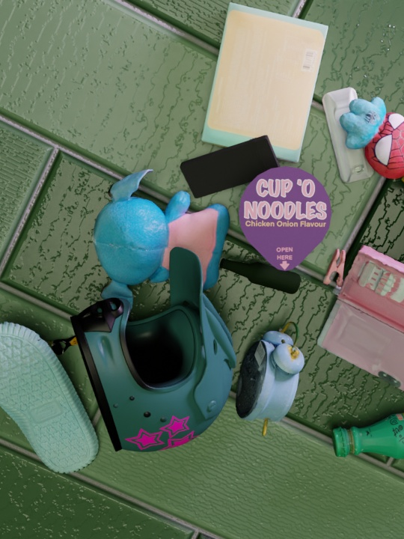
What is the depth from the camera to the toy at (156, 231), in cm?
98.0
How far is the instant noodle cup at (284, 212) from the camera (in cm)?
96.0
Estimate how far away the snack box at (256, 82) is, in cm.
97.1
